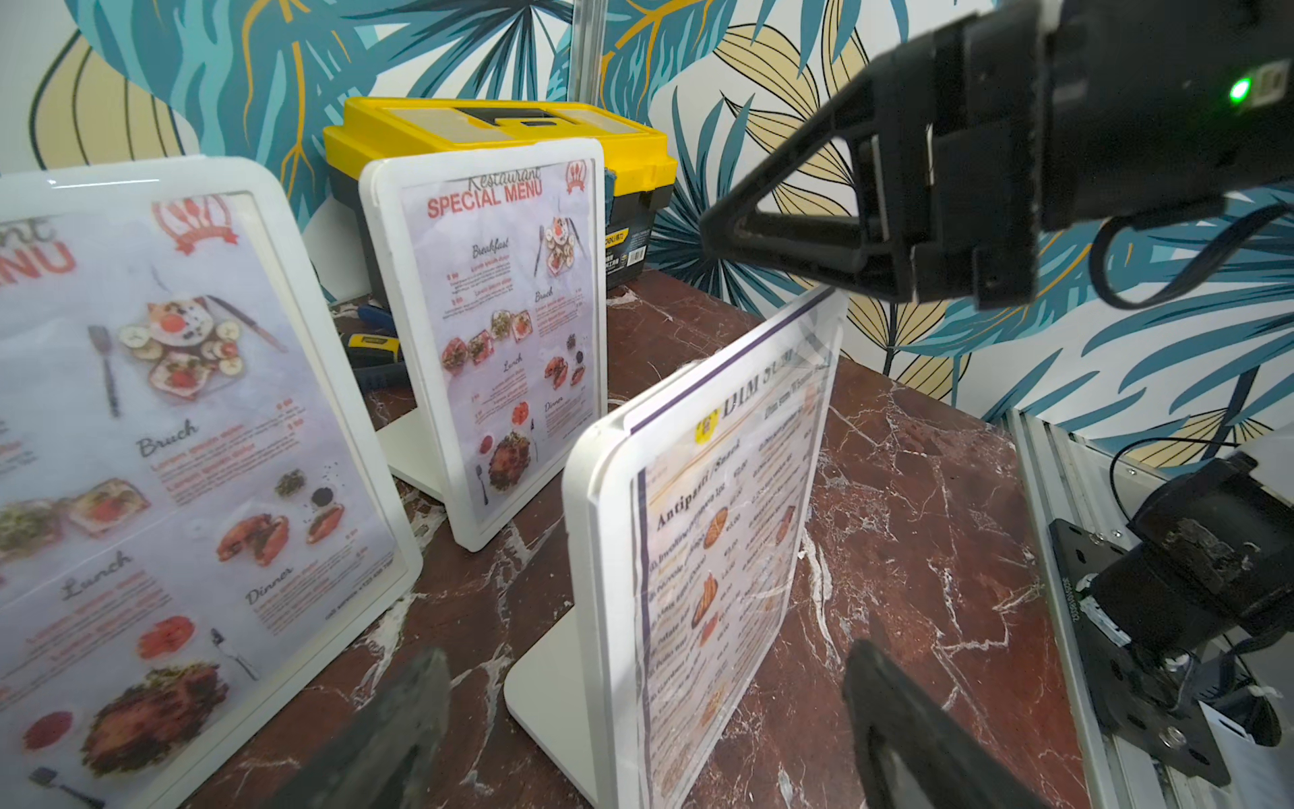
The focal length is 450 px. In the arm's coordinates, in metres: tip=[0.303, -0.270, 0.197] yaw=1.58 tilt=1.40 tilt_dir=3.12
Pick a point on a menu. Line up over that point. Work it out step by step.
Menu: pixel (195, 534)
Going straight down, the gripper lands at: (599, 777)
Gap right in the image ≈ -0.165 m
Gap up in the image ≈ 0.068 m
Image right, in the arm's axes = (cos(yaw), sin(yaw)) = (cos(1.58), sin(1.58)) = (-0.009, 1.000)
Image up, in the arm's axes = (-sin(yaw), cos(yaw)) = (-1.000, -0.009)
Move = gap right × image right + gap up × image up = -0.165 × (-0.009, 1.000) + 0.068 × (-1.000, -0.009) = (-0.067, -0.166) m
Target = tip + move = (0.303, -0.270) + (-0.067, -0.166) = (0.236, -0.436) m
Distance to move = √((-0.067)² + (-0.166)²) = 0.179 m
Lined up before the move (within 0.02 m)? 0.179 ≥ 0.02, so no
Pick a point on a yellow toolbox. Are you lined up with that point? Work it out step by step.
Yellow toolbox: pixel (388, 127)
Going straight down, the gripper lands at: (599, 777)
Gap right in the image ≈ -0.211 m
Gap up in the image ≈ 0.364 m
Image right, in the arm's axes = (cos(yaw), sin(yaw)) = (cos(1.58), sin(1.58)) = (-0.009, 1.000)
Image up, in the arm's axes = (-sin(yaw), cos(yaw)) = (-1.000, -0.009)
Move = gap right × image right + gap up × image up = -0.211 × (-0.009, 1.000) + 0.364 × (-1.000, -0.009) = (-0.362, -0.214) m
Target = tip + move = (0.303, -0.270) + (-0.362, -0.214) = (-0.059, -0.484) m
Distance to move = √((-0.362)² + (-0.214)²) = 0.421 m
Lined up (within 0.02 m)? 0.421 ≥ 0.02, so no
